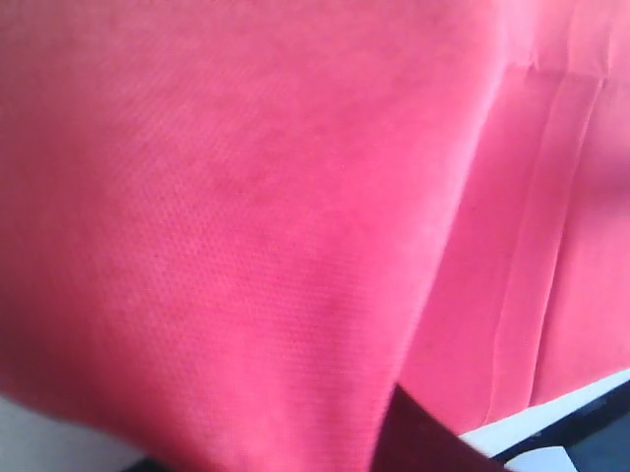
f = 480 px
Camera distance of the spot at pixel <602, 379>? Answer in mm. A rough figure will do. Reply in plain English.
I'd estimate 472 mm.

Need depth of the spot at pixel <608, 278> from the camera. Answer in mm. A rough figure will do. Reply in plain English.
It's about 427 mm away.

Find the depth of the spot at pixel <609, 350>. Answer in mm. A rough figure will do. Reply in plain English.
Close to 461 mm.

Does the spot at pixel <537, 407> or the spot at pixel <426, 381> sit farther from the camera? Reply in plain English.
I'd go with the spot at pixel <537, 407>.

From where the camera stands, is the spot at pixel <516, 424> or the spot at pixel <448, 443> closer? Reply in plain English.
The spot at pixel <448, 443> is nearer the lens.

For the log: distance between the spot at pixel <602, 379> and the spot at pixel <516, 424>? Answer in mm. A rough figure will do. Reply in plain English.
~126 mm

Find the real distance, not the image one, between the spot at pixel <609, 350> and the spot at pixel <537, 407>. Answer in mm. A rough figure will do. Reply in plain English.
About 103 mm apart.

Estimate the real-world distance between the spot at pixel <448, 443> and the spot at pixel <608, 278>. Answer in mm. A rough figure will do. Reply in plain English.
Looks like 435 mm.

